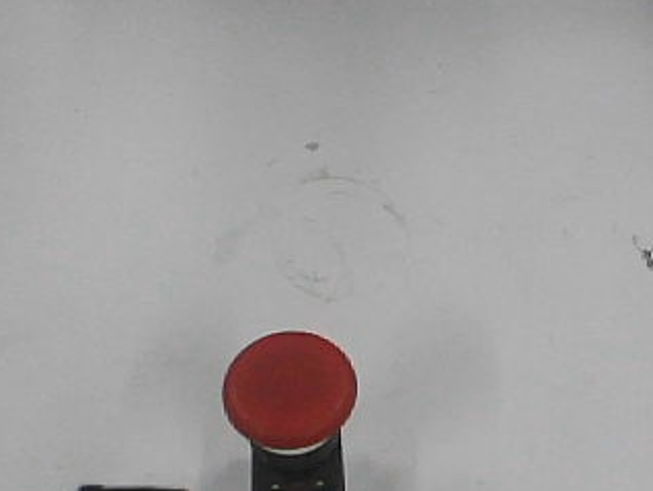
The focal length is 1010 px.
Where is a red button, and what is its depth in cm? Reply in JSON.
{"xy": [292, 383], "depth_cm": 29.2}
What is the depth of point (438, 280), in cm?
41.4
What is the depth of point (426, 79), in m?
0.483
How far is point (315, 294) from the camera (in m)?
0.405
